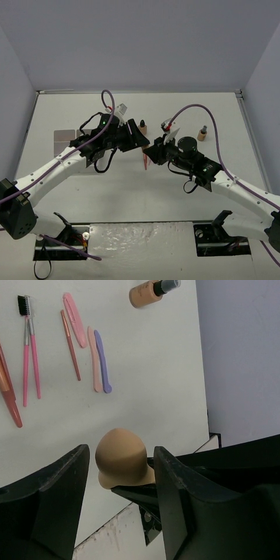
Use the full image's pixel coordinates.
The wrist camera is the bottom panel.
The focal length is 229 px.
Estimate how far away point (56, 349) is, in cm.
32.6
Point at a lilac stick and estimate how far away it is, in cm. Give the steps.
Pixel: (102, 361)
Opposite edges: (98, 332), (108, 393)
Apparent span = sqrt((108 - 98)^2 + (393 - 332)^2) = 62 px
Actual span: about 10.1 cm
Depth = focal length * actual span / apparent span = 229 * 10.1 / 62 = 37.3 cm
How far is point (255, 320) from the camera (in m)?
0.57
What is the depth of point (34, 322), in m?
0.30
